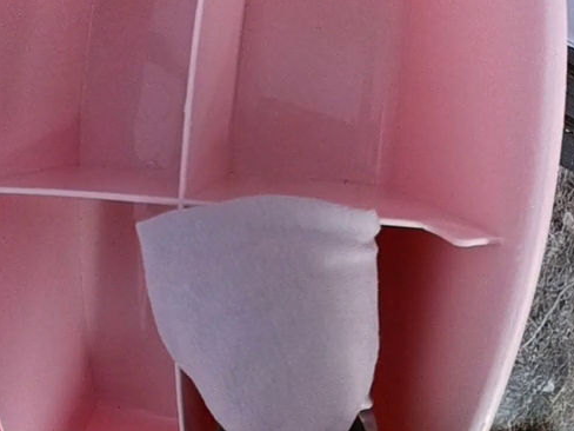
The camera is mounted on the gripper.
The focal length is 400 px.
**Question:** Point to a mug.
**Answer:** No mug visible

**Question:** Where in the image can you see the pink tray?
**Answer:** (487,128)

**Question:** camera distance: the spot at pixel (13,212) less than the spot at pixel (117,33)?
**Answer:** Yes

**Question:** Compute the depth of the spot at pixel (165,367) in camera coordinates. [centimeters] Number only.
**Answer:** 15.0

**Question:** Can the camera see the pale underwear right now?
**Answer:** Yes

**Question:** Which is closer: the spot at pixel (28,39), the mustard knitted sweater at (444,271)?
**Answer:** No mustard knitted sweater in view

